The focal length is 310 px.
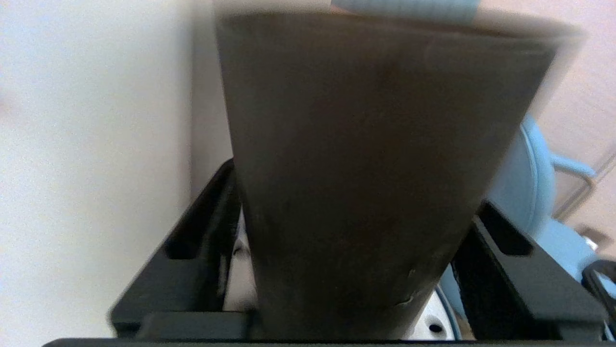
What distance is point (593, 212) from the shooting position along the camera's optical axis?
1155 millimetres

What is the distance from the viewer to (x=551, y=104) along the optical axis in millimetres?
1011

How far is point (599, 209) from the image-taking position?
1.144 meters

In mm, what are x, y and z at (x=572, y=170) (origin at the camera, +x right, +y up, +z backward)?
(858, 24, -1029)

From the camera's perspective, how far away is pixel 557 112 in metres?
1.019

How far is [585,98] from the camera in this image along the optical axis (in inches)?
38.64

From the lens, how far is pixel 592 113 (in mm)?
999

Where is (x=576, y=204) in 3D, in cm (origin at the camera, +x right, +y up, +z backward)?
(97.3, -9.8, -115.2)

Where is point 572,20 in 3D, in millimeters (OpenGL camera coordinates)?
(737, 438, -887)

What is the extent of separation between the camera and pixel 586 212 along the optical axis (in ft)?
3.810

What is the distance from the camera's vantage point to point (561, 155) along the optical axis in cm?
108.8

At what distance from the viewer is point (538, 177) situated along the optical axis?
0.512m
